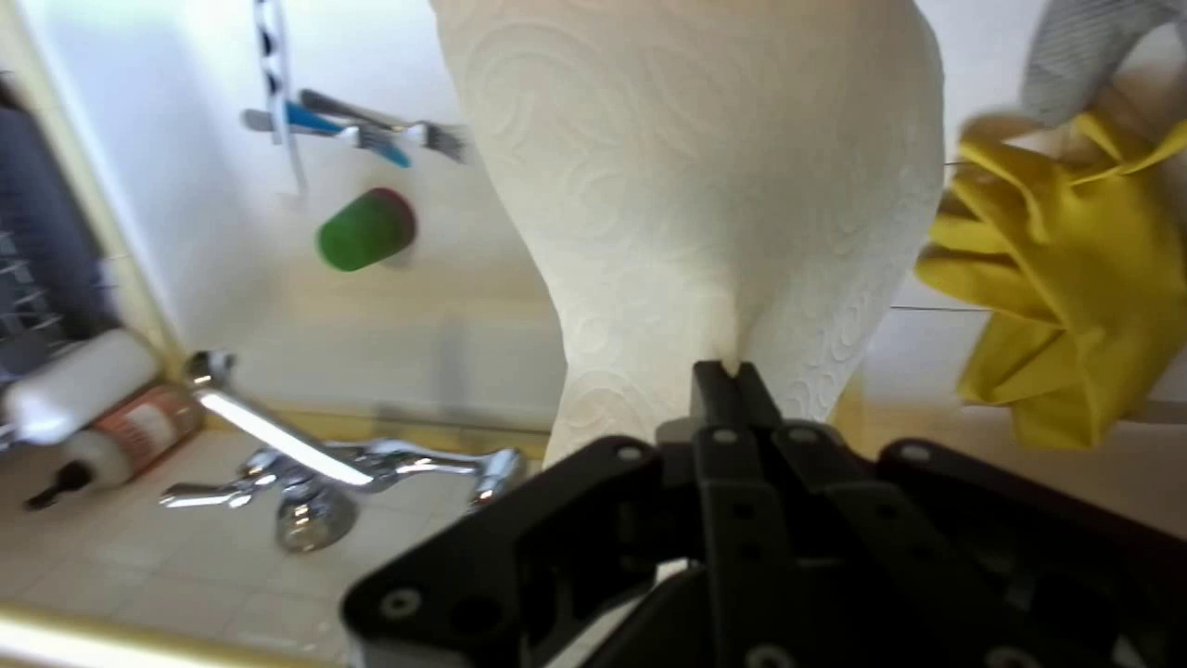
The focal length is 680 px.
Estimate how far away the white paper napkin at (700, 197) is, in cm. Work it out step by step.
Actual size ≈ 11.0 cm
Opposite edges: (517, 229), (943, 156)
Apparent size = √((943 − 517)² + (229 − 156)²) = 432 px
Depth = focal length × actual size ÷ apparent size = 680 × 11.0 ÷ 432 = 17.3 cm
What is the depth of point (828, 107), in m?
0.159
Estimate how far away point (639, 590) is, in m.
0.121
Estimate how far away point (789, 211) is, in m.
0.166
